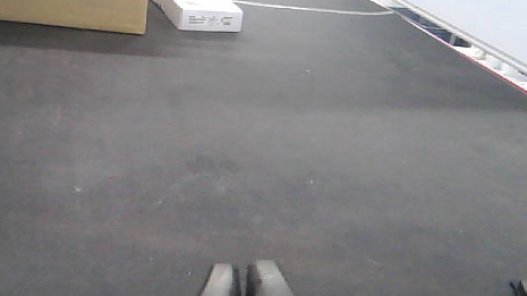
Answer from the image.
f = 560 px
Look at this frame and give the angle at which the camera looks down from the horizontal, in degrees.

27

